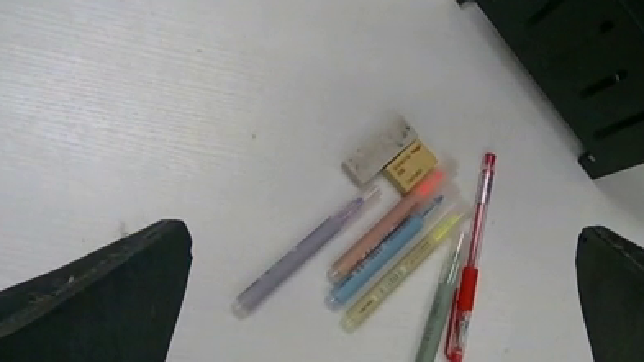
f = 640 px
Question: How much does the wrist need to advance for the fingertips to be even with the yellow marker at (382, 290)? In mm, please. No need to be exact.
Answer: 114

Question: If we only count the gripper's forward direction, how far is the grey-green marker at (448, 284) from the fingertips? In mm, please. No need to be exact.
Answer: 127

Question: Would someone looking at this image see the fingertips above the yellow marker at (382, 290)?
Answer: yes

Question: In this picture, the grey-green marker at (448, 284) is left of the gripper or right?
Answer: right

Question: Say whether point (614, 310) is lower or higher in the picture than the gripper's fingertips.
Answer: lower

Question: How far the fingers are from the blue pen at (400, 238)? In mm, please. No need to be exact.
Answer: 272

